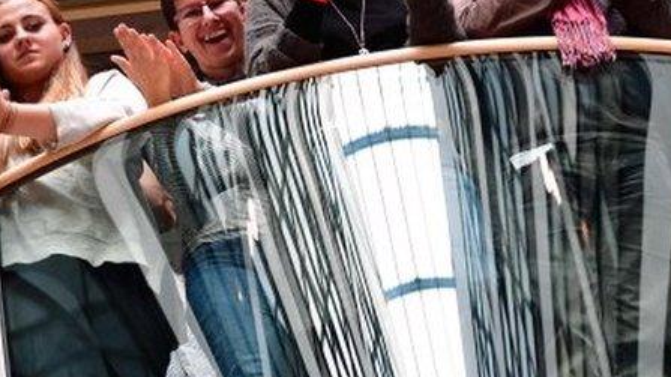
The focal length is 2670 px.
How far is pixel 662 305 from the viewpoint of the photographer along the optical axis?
5.71m

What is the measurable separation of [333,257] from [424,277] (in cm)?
21

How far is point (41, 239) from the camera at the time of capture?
6035 mm

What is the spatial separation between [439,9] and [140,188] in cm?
79

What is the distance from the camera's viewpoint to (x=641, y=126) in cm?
597

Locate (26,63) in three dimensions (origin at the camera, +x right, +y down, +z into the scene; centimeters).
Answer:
(-77, -31, 674)

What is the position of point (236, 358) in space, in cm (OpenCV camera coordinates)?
(-21, 36, 570)

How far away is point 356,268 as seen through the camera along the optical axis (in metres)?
5.78

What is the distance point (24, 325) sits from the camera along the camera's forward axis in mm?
5933

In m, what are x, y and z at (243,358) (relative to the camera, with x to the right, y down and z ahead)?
(-0.20, 0.36, 5.70)

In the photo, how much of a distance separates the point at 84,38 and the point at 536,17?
19.6 ft

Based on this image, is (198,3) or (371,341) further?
(198,3)

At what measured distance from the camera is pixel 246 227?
5.87m

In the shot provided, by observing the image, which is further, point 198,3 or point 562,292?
point 198,3

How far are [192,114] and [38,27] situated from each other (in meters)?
0.90

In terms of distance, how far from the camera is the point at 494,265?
5742mm

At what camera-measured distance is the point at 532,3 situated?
20.5 feet

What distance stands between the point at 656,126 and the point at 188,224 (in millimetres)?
1071

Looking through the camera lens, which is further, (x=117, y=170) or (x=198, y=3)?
(x=198, y=3)

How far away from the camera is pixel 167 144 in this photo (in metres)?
6.01

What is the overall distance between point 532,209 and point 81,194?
102cm
